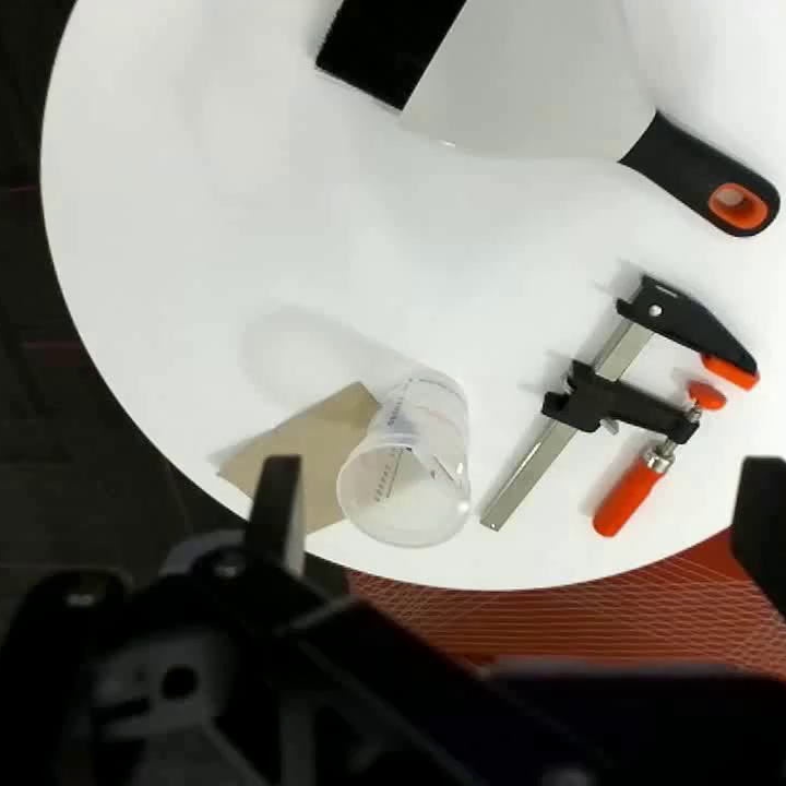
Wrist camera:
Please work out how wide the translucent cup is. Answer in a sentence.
That'd be about 8.5 centimeters.
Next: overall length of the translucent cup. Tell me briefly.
Roughly 12.2 centimeters at its longest.
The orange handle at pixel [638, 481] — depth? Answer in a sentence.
The orange handle at pixel [638, 481] sits about 62.5 centimeters away.
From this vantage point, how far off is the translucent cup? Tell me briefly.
Approximately 59.0 centimeters.
